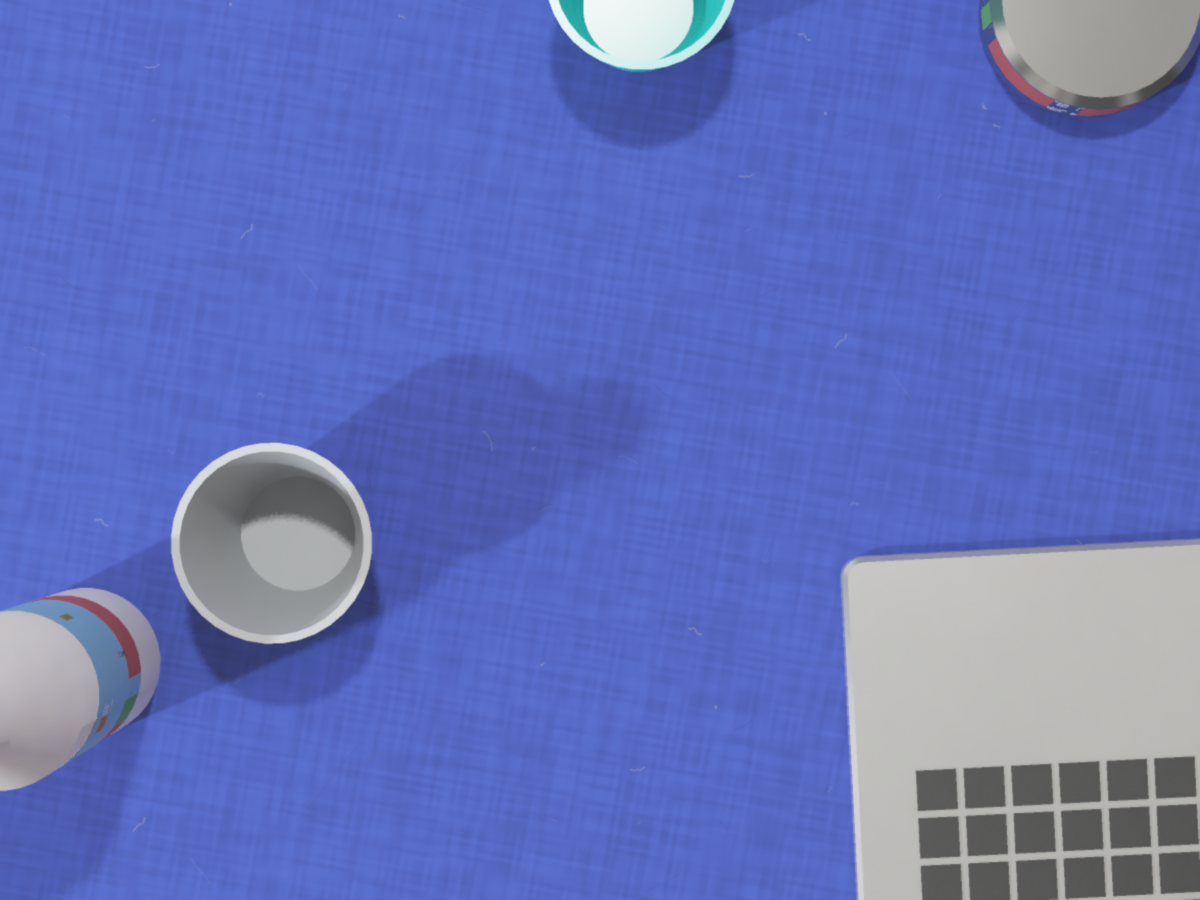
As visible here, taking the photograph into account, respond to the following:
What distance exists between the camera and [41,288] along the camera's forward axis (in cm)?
93.3

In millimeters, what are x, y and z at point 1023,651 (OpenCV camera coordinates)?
(169, 80, 923)

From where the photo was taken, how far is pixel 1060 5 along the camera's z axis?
35.32 inches

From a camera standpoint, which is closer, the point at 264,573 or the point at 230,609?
the point at 230,609

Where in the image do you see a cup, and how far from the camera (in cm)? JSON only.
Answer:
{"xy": [271, 543], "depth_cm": 93.1}

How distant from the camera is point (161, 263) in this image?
0.933 m

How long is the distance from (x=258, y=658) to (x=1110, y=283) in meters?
0.375

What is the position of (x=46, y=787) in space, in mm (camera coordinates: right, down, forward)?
(-223, 136, 936)

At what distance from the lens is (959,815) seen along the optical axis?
92.4cm

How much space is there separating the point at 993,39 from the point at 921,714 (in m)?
0.268

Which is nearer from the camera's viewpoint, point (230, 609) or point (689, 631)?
point (230, 609)

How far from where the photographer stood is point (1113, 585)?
923 millimetres

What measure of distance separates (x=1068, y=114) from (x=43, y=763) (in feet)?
1.525

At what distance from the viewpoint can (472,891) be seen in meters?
0.936

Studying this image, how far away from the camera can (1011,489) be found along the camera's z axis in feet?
3.066

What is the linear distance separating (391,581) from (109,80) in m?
0.231

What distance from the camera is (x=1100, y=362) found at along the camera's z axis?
36.77 inches
